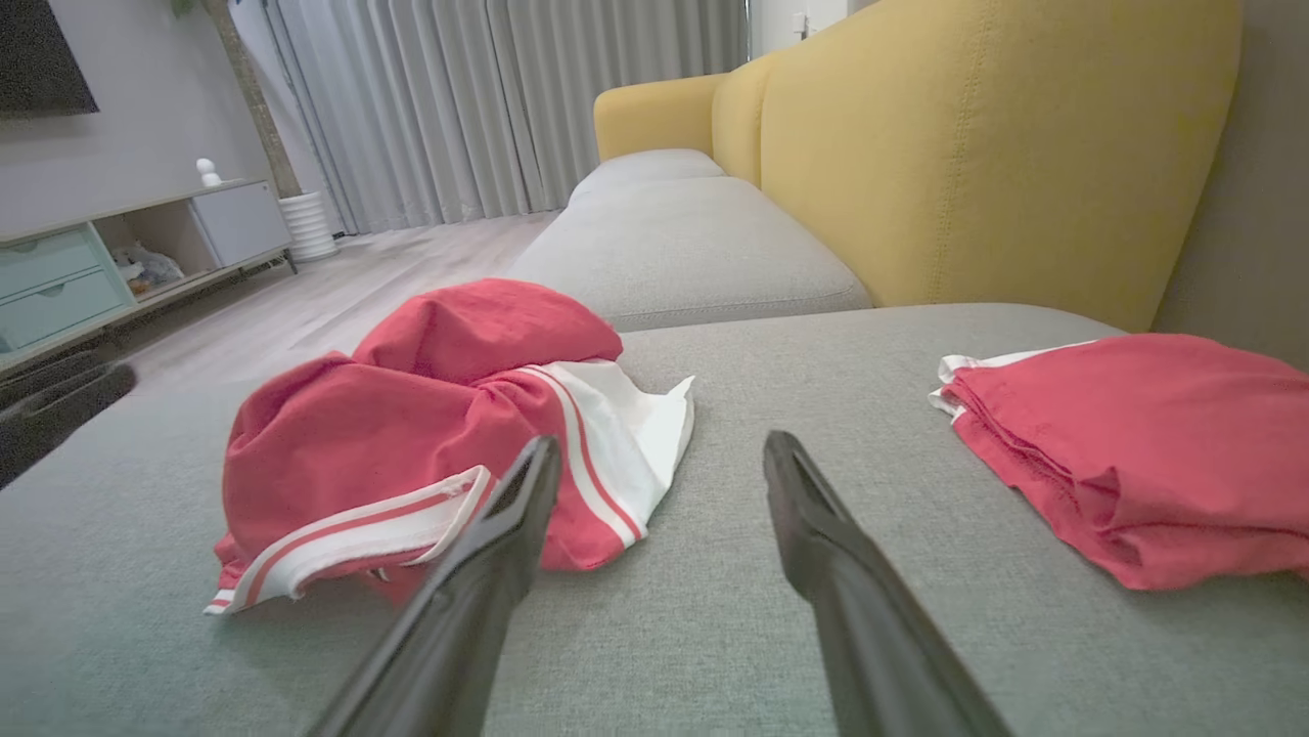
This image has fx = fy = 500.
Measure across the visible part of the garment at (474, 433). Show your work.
Real size: about 22.0 cm
Edges: (224, 476), (688, 398)
Size in the image = sqrt((688 - 224)^2 + (476 - 398)^2) = 471 px
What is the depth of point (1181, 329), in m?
0.570
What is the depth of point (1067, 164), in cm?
49.6
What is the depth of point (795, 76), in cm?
106.4
